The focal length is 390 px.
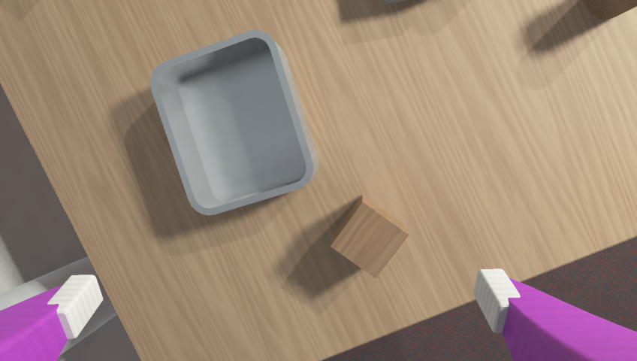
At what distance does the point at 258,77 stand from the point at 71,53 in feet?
0.506

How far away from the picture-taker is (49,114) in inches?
12.40

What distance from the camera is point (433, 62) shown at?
28.0cm

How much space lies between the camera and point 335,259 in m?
0.303

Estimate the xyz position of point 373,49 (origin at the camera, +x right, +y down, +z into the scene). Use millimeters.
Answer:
(41, -96, 284)

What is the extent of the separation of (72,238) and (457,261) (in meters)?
0.528

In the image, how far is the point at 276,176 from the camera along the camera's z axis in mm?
298

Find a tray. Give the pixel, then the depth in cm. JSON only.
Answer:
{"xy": [234, 122], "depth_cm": 29.7}

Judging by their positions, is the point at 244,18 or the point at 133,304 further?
the point at 133,304

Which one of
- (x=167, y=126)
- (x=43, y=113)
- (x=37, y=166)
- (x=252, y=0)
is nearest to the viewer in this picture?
(x=167, y=126)

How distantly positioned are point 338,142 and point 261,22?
107mm

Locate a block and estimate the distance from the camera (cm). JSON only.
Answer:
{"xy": [369, 236], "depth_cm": 26.0}

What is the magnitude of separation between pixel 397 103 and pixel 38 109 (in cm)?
28.9

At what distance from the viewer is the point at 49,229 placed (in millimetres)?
525

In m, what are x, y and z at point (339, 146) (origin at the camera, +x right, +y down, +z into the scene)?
(0.016, -0.026, 0.293)

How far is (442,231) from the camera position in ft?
0.957

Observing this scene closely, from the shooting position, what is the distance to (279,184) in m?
0.298

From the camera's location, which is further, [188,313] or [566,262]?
[188,313]

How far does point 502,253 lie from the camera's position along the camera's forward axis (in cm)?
28.9
